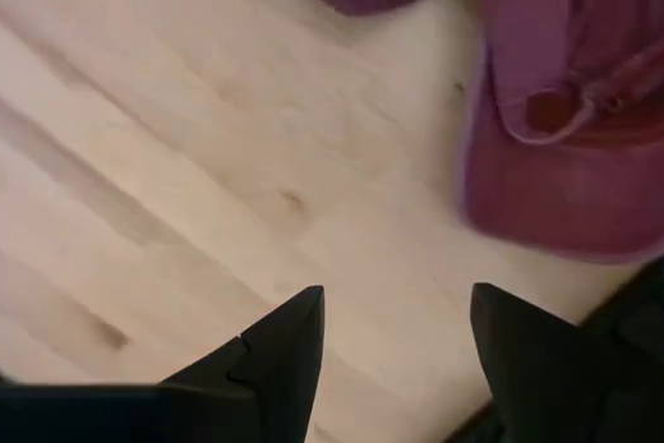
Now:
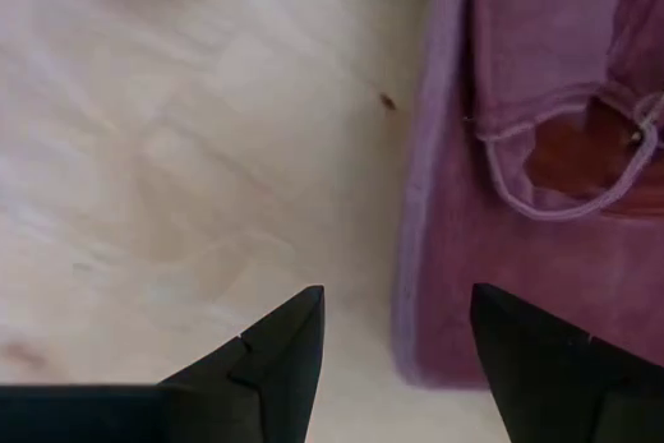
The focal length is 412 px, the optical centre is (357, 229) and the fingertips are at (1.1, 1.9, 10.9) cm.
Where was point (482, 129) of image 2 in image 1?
[497, 100]
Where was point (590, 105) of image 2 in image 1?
[565, 85]
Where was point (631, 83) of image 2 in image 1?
[584, 74]
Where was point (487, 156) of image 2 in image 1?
[500, 113]
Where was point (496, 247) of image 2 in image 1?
[509, 157]
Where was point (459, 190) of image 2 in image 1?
[490, 129]
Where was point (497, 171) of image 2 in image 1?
[505, 120]
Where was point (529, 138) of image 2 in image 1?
[523, 104]
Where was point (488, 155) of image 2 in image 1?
[500, 112]
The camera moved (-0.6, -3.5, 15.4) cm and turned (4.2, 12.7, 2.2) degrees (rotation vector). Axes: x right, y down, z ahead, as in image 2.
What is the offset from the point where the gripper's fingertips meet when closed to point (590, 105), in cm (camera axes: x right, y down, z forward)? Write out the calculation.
Match in image 1: (565, 85)
Lens distortion: small
With the camera's turn undone = (565, 85) rotated by (-4.2, -12.7, -2.2) degrees = (453, 122)
Shift in x = 453 − 590 = -137 px
Pixels from centre = 453 − 357 = 96 px
Depth = (focal length × move right − pixels from centre × move ahead) ÷ shift = (412 × (-0.6) − 96 × 15.4) ÷ (-137) = (-247.2 − 1478.4) ÷ (-137) = -1725.6 ÷ (-137) = 12.6 cm
Right of the camera = (x − centre x) × depth ÷ focal length = (590 − 357) × 12.6 ÷ 412 = 7.1 cm
Down from the camera = (y − centre y) × depth ÷ focal length = (105 − 229) × 12.6 ÷ 412 = -3.8 cm
From the fingertips = (right, down, depth) − fingertips = (7.1, -3.8, 12.6) − (1.1, 1.9, 10.9) = (6.0, -5.7, 1.7) cm
Between the fingers? no
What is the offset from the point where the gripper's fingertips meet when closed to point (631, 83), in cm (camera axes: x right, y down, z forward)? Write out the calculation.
Match in image 1: (584, 74)
Lens distortion: small
With the camera's turn undone = (584, 74) rotated by (-4.2, -12.7, -2.2) degrees = (468, 113)
Shift in x = 468 − 631 = -163 px
Pixels from centre = 468 − 357 = 111 px
Depth = (focal length × move right − pixels from centre × move ahead) ÷ shift = (412 × (-0.6) − 111 × 15.4) ÷ (-163) = (-247.2 − 1709.4) ÷ (-163) = -1956.6 ÷ (-163) = 12.0 cm
Right of the camera = (x − centre x) × depth ÷ focal length = (631 − 357) × 12.0 ÷ 412 = 8.0 cm
Down from the camera = (y − centre y) × depth ÷ focal length = (83 − 229) × 12.0 ÷ 412 = -4.3 cm
From the fingertips = (right, down, depth) − fingertips = (8.0, -4.3, 12.0) − (1.1, 1.9, 10.9) = (6.9, -6.2, 1.1) cm
Between the fingers? no
